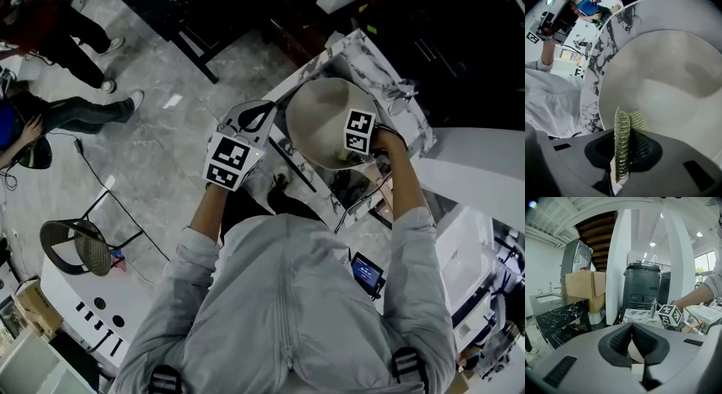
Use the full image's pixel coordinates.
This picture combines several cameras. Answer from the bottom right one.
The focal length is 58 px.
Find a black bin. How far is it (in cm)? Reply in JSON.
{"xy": [640, 289], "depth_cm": 82.4}
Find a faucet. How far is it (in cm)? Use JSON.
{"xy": [653, 308], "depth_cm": 44.7}
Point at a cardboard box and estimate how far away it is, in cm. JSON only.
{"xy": [584, 289], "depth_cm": 52.9}
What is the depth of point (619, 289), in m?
1.159
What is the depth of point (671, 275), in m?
0.713
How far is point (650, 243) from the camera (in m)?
3.637
